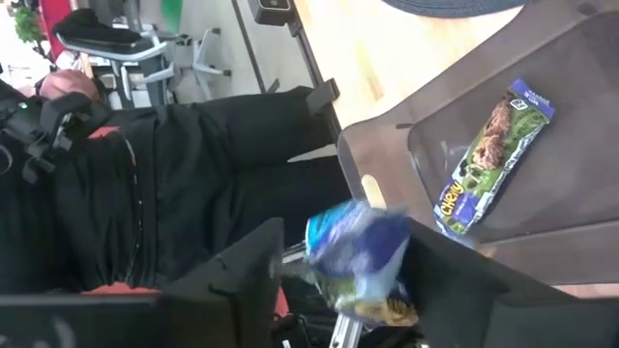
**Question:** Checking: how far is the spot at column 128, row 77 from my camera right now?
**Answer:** about 2.783 metres

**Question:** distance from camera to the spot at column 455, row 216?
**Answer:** about 0.245 metres

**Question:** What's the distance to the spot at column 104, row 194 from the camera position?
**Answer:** about 0.553 metres

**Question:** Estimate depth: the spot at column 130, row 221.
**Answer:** about 0.578 metres

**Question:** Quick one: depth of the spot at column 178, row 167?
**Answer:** about 0.624 metres

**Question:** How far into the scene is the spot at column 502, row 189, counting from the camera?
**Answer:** about 0.235 metres

